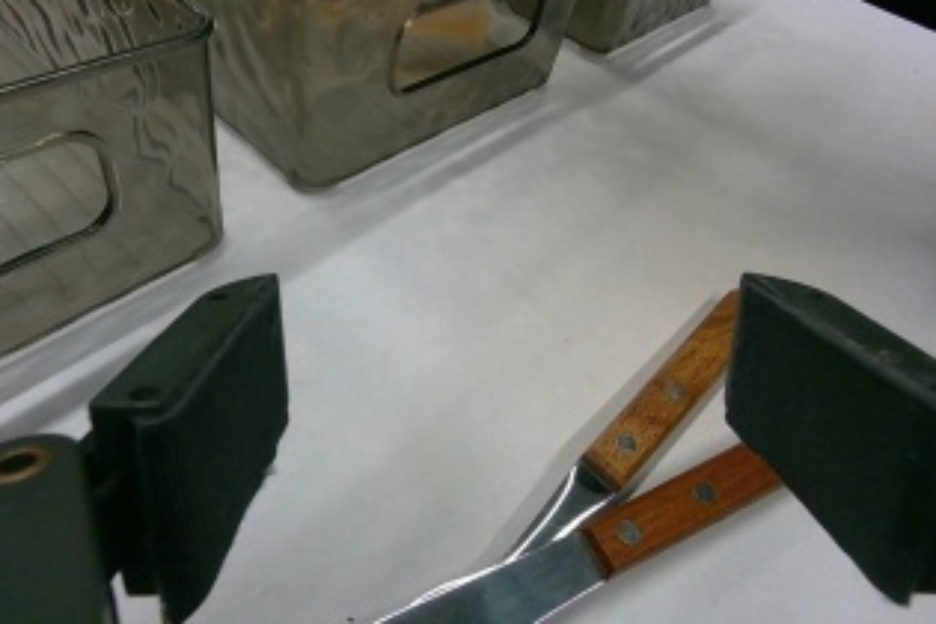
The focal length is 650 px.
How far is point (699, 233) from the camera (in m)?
0.261
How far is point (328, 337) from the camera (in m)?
0.194
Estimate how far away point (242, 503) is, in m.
0.083
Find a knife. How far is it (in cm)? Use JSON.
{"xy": [521, 589], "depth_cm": 14.6}
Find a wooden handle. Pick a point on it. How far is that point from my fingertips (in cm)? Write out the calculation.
Where the fingertips would meet: at (512, 311), depth ≈ 11.4 cm
Wooden handle: at (673, 393), depth ≈ 19.0 cm
Forward = object depth - fingertip depth = 19.0 - 11.4 = 7.6 cm
Right of the fingertips ≈ 5.4 cm
Down from the fingertips ≈ 2.9 cm
Straight-line distance = √(forward² + right² + down²) = √(7.6² + 5.4² + 2.9²) = 9.8 cm
